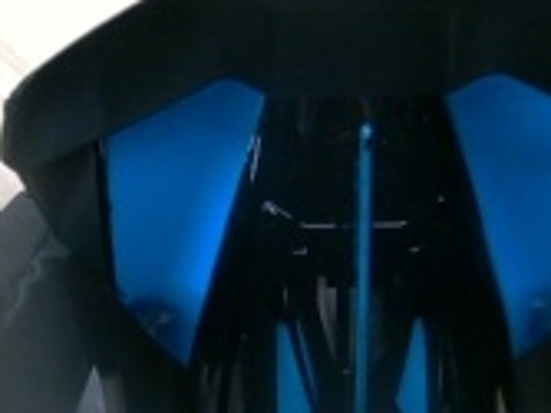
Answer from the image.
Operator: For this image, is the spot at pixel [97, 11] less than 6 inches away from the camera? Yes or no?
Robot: No
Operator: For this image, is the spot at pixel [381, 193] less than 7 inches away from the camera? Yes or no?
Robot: Yes
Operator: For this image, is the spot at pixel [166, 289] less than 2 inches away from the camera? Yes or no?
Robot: No
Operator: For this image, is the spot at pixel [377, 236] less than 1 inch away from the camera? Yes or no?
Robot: No
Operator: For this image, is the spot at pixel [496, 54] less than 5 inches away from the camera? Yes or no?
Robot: Yes
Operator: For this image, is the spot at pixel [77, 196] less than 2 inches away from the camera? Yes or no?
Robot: No
